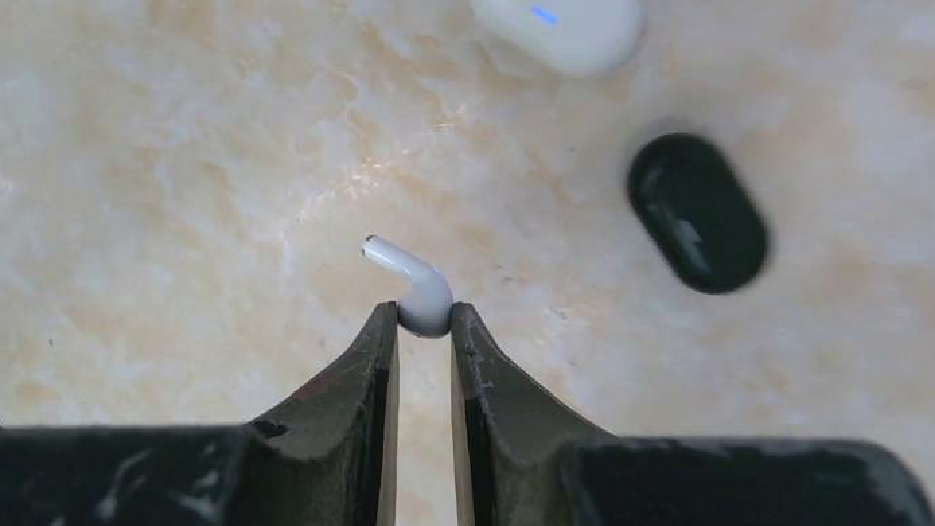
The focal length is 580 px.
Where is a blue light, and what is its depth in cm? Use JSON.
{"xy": [545, 15], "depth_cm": 20.7}
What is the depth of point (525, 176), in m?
0.241
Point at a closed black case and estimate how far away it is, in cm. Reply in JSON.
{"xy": [697, 211], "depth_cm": 21.4}
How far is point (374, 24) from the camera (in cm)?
23.6
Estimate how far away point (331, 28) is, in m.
0.238
